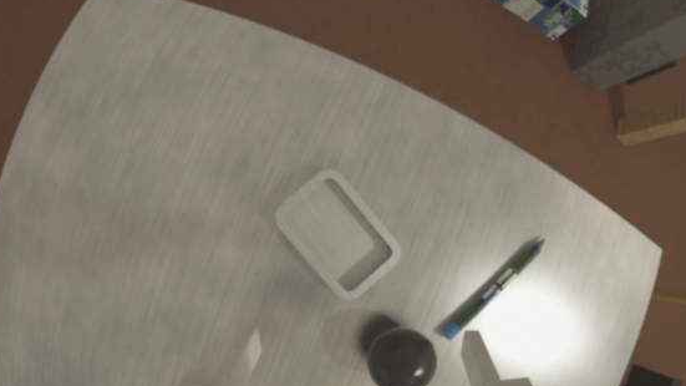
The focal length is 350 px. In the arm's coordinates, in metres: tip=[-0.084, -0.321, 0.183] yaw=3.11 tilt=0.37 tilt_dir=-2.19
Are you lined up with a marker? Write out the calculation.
Marker: pixel (493, 291)
Spot straight below the gripper: (337, 299)
Offset right in the image ≈ 0.140 m
Offset up in the image ≈ 0.001 m
Image right, in the arm's axes = (cos(yaw), sin(yaw)) = (cos(3.11), sin(3.11)) = (-1.000, 0.032)
Image up, in the arm's axes = (-sin(yaw), cos(yaw)) = (-0.032, -1.000)
Move = offset right × image right + offset up × image up = 0.140 × (-1.000, 0.032) + 0.001 × (-0.032, -1.000) = (-0.140, 0.003) m
Goal = tip + move = (-0.084, -0.321) + (-0.140, 0.003) = (-0.224, -0.318) m
Length of the move = √((-0.140)² + 0.003²) = 0.140 m
Lined up (within 0.02 m)? 0.140 ≥ 0.02, so no
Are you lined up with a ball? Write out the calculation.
Ball: pixel (401, 361)
Spot straight below the gripper: (337, 299)
Offset right in the image ≈ 0.040 m
Offset up in the image ≈ -0.038 m
Image right, in the arm's axes = (cos(yaw), sin(yaw)) = (cos(3.11), sin(3.11)) = (-1.000, 0.032)
Image up, in the arm's axes = (-sin(yaw), cos(yaw)) = (-0.032, -1.000)
Move = offset right × image right + offset up × image up = 0.040 × (-1.000, 0.032) + (-0.038) × (-0.032, -1.000) = (-0.039, 0.039) m
Goal = tip + move = (-0.084, -0.321) + (-0.039, 0.039) = (-0.123, -0.282) m
Length of the move = √((-0.039)² + 0.039²) = 0.055 m
Lined up (within 0.02 m)? 0.055 ≥ 0.02, so no
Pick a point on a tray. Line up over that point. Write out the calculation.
Tray: pixel (338, 234)
Spot straight below the gripper: (337, 299)
Offset right in the image ≈ -0.001 m
Offset up in the image ≈ 0.053 m
Image right, in the arm's axes = (cos(yaw), sin(yaw)) = (cos(3.11), sin(3.11)) = (-1.000, 0.032)
Image up, in the arm's axes = (-sin(yaw), cos(yaw)) = (-0.032, -1.000)
Move = offset right × image right + offset up × image up = -0.001 × (-1.000, 0.032) + 0.053 × (-0.032, -1.000) = (-0.001, -0.053) m
Goal = tip + move = (-0.084, -0.321) + (-0.001, -0.053) = (-0.085, -0.374) m
Length of the move = √((-0.001)² + (-0.053)²) = 0.053 m
Lined up before moving (within 0.02 m)? 0.053 ≥ 0.02, so no
